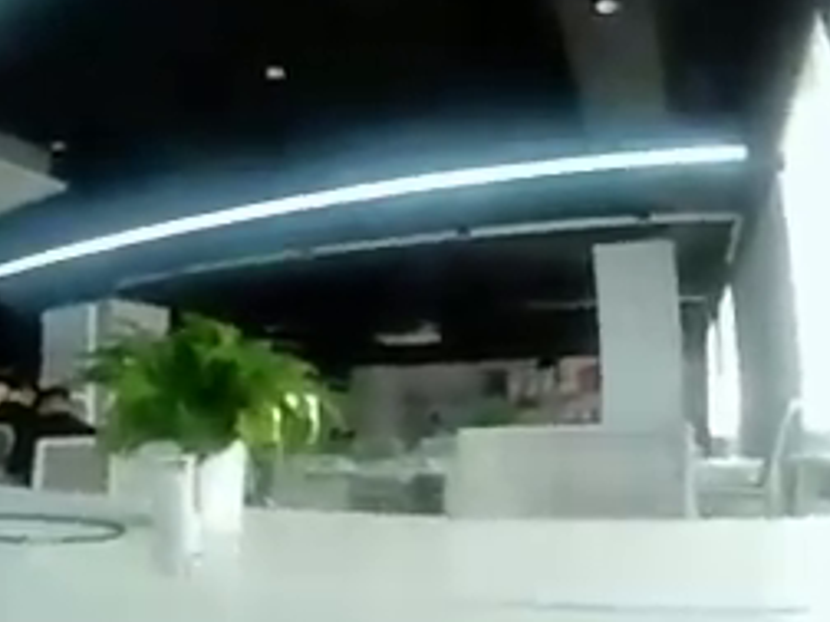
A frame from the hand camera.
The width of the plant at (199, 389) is 18.4 cm.
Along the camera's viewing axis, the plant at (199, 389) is 94.6 cm out.
